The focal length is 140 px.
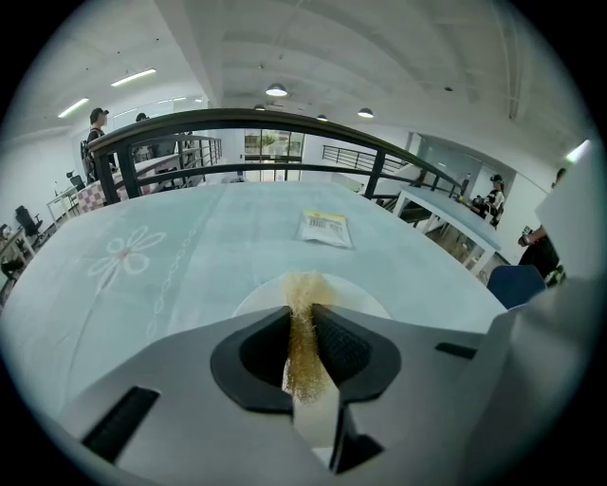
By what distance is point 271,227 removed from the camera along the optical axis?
240 millimetres

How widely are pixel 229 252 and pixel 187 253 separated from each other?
0.201 feet

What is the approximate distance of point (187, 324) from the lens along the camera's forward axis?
9.7 cm

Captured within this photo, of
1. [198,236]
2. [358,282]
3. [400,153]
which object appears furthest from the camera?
[400,153]

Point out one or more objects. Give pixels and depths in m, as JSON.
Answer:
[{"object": "plate", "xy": [365, 301], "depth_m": 0.135}]

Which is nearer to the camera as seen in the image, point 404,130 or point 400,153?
point 400,153

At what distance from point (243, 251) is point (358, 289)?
152 millimetres

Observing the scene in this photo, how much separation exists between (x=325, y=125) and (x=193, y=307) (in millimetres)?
765

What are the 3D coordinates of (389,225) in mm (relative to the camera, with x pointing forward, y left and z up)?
(306, -203, 29)

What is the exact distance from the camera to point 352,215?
317 mm

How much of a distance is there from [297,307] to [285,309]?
10mm

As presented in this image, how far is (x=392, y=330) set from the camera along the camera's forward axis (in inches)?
2.39

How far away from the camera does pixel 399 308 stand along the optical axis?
13.6 centimetres

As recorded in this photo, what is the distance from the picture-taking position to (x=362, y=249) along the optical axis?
0.22 m

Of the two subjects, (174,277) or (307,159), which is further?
(307,159)

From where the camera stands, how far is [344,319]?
0.08 metres

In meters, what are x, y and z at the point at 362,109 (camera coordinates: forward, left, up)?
(3.386, -1.874, 4.030)

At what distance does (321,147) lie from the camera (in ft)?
18.93
